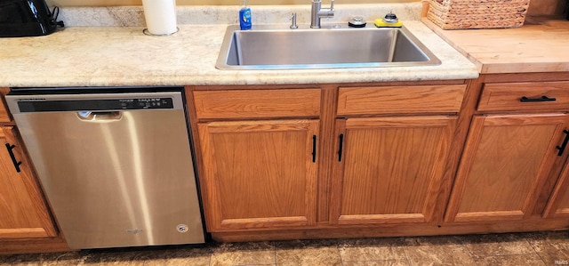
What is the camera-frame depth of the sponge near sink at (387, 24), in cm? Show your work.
Edge pixels: (373, 23), (402, 23)
Actual size across the view ≈ 13.1 cm
Size in the image = 402 − 373 = 29 px
Focal length ≈ 370 px
Depth = focal length × actual size / size in the image = 370 × 13.1 / 29 = 167.1 cm
